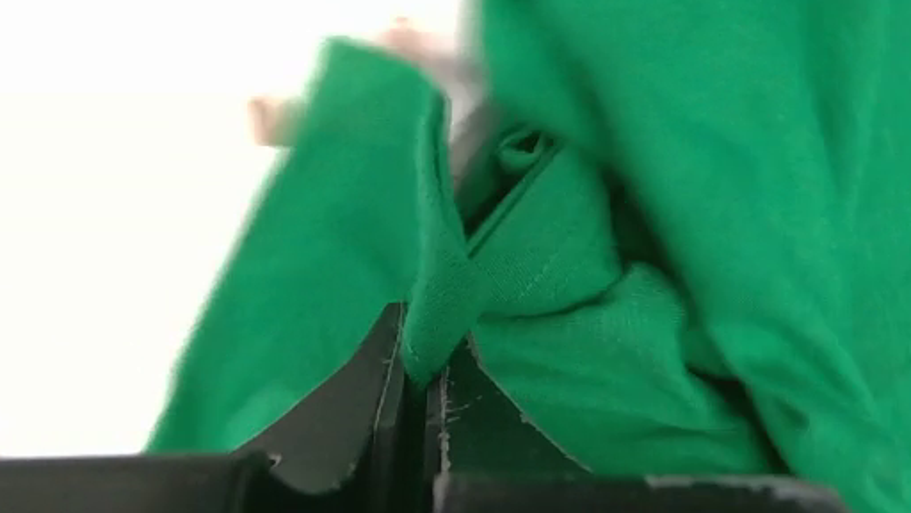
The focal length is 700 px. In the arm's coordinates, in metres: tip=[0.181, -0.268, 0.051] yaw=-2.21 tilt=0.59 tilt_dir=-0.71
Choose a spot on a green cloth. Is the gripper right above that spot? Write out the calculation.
Green cloth: pixel (748, 177)
Going straight down, the gripper lands at: (426, 289)
Offset right in the image ≈ 0.074 m
Offset up in the image ≈ 0.028 m
Image right, in the arm's axes = (cos(yaw), sin(yaw)) = (cos(-2.21), sin(-2.21)) = (-0.597, -0.803)
Image up, in the arm's axes = (-sin(yaw), cos(yaw)) = (0.803, -0.597)
Move = offset right × image right + offset up × image up = 0.074 × (-0.597, -0.803) + 0.028 × (0.803, -0.597) = (-0.022, -0.076) m
New position = tip + move = (0.181, -0.268) + (-0.022, -0.076) = (0.159, -0.344) m
Length of the move = √((-0.022)² + (-0.076)²) = 0.079 m
Lined up (within 0.02 m)? 0.079 ≥ 0.02, so no
